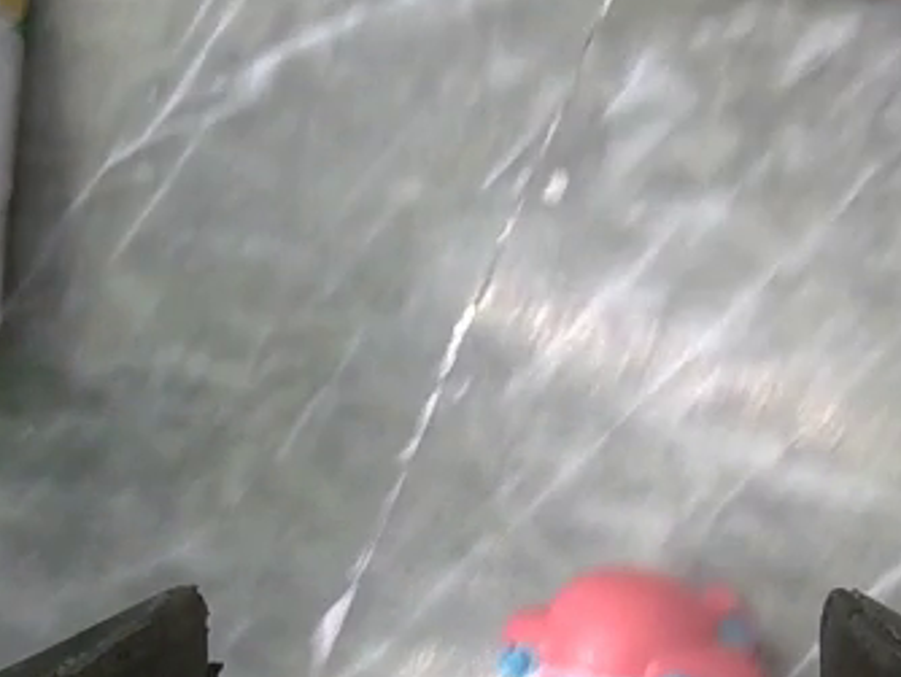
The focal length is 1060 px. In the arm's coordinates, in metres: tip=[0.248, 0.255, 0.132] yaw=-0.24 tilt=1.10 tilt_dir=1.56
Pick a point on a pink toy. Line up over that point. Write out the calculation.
Pink toy: at (624, 654)
Where the gripper would land: (685, 634)
Gap right in the picture: about -0.010 m
Gap up in the picture: about -0.005 m
Picture right, in the arm's axes = (cos(yaw), sin(yaw)) = (cos(-0.24), sin(-0.24)) = (0.971, -0.238)
Picture up, in the arm's axes = (-sin(yaw), cos(yaw)) = (0.238, 0.971)
Move = gap right * picture right + gap up * picture up = -0.010 * (0.971, -0.238) + (-0.005) * (0.238, 0.971) = (-0.011, -0.002) m
Goal = tip + move = (0.248, 0.255) + (-0.011, -0.002) = (0.237, 0.253) m
Distance to move = sqrt((-0.011)^2 + (-0.002)^2) = 0.011 m
Lined up already (within 0.02 m)? 0.011 < 0.02, so yes
